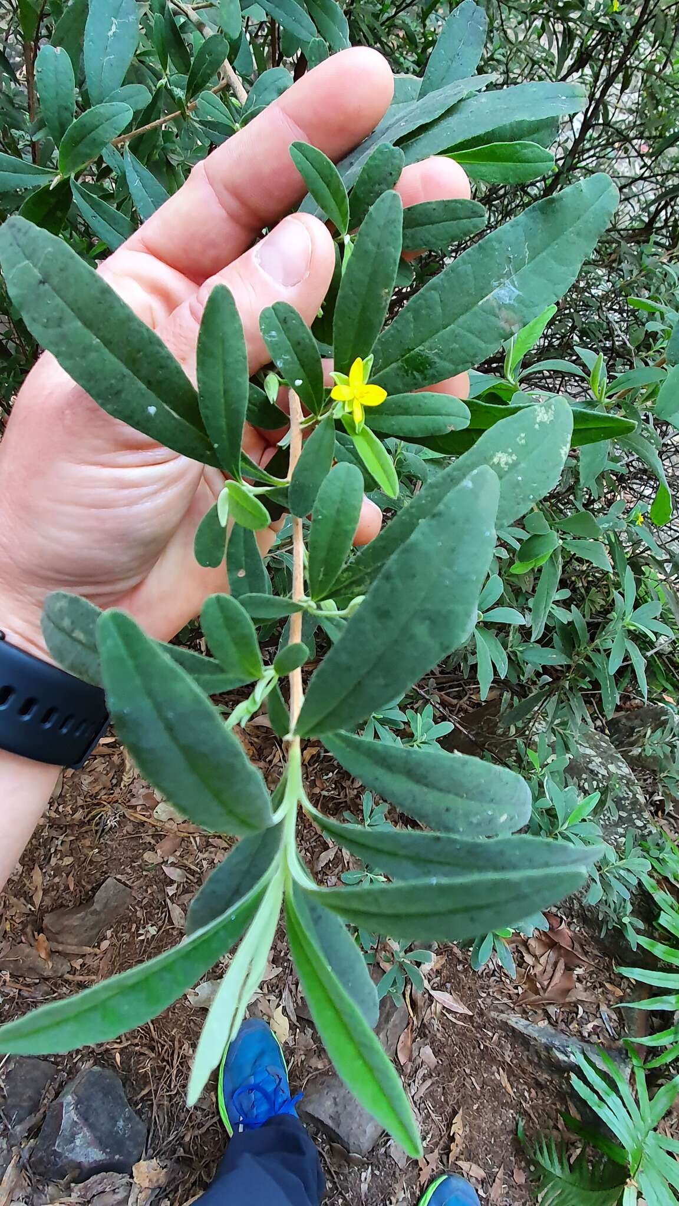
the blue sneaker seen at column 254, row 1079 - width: 3.9 inches
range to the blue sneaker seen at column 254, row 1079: 39.5 inches
